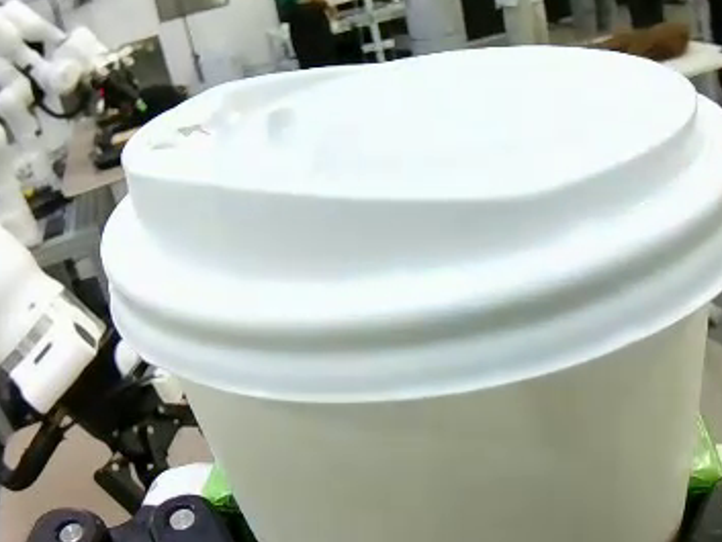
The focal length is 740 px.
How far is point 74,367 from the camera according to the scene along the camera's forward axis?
1.709 feet

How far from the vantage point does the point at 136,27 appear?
5774 mm

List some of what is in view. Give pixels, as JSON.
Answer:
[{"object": "cup", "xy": [444, 493]}]

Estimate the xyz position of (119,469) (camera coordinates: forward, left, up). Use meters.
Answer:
(0.569, 0.196, -0.162)

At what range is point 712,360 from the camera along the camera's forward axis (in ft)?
6.81

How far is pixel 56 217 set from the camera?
2.28 metres

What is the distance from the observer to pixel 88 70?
218.5 cm

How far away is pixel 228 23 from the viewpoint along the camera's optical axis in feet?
19.87

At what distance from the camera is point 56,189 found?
2519 mm

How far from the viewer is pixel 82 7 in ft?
18.34
